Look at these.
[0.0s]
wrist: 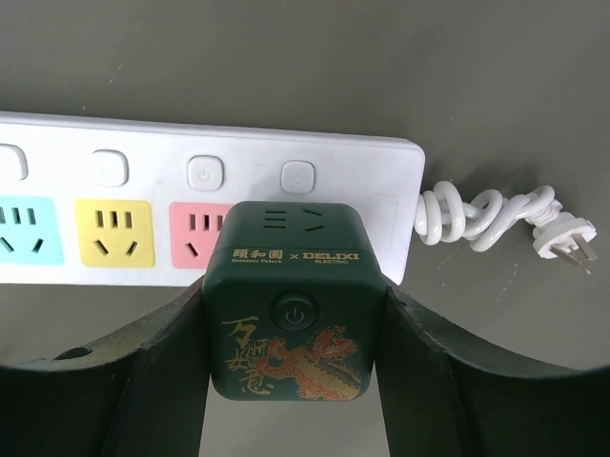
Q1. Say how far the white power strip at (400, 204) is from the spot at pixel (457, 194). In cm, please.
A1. Around 3.5 cm.

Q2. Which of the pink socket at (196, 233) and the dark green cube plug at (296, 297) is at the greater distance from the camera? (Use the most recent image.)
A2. The pink socket sits farther back.

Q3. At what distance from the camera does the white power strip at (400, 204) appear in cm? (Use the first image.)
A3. The depth is 18.5 cm.

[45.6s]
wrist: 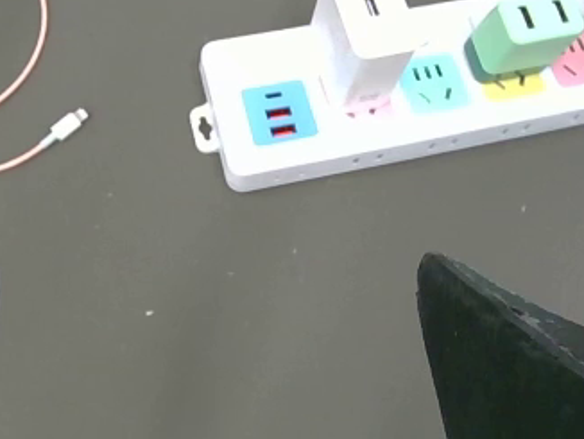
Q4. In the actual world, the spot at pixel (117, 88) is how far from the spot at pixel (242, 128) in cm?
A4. Approximately 8.2 cm.

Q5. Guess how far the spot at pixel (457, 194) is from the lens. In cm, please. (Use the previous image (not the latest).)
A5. Somewhere near 19.6 cm.

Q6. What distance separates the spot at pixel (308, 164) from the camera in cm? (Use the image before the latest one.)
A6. The camera is 17.0 cm from the spot at pixel (308, 164).

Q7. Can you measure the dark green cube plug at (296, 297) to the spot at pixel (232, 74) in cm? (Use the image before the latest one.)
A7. Just about 12.0 cm.

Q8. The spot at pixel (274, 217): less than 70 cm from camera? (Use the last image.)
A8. Yes

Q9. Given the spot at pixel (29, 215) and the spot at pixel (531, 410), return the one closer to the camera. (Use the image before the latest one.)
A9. The spot at pixel (531, 410).

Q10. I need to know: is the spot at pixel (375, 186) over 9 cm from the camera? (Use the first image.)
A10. Yes

